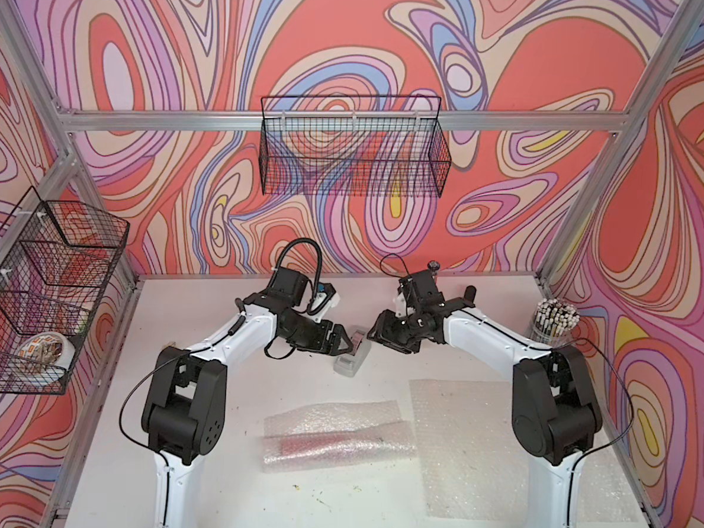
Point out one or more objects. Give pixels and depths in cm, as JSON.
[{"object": "tape roll in basket", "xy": [55, 348], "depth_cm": 72.7}]
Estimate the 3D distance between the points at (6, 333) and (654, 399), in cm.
121.1
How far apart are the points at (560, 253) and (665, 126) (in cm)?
40.3
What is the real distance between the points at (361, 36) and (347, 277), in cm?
60.5
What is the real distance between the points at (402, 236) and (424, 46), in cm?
45.3
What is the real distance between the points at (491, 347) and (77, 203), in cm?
78.7
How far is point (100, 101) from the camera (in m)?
0.889
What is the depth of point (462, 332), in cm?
68.6
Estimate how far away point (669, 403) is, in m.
0.822
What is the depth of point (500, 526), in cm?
82.4
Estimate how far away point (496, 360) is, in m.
0.622
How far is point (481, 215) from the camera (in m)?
1.124
